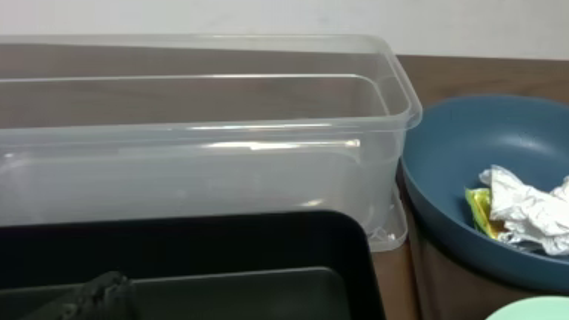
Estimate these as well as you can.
- Which of pixel [92, 20] and pixel [483, 301] is at the front, depth-wise?
= pixel [483, 301]
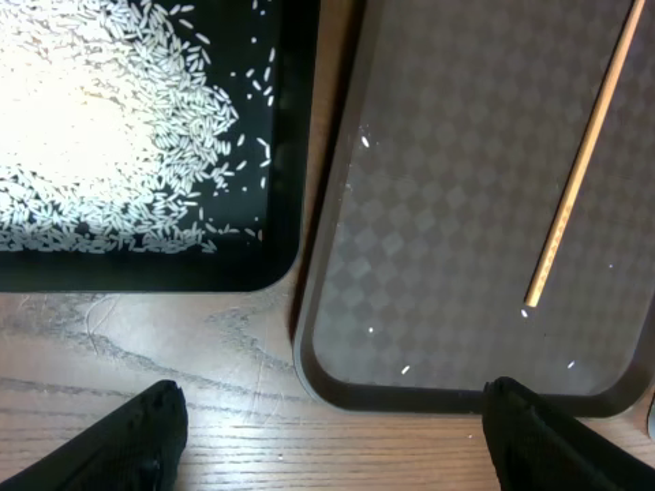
- Which of pixel [124, 36] and pixel [128, 392] is at the front, depth-wise?
= pixel [124, 36]
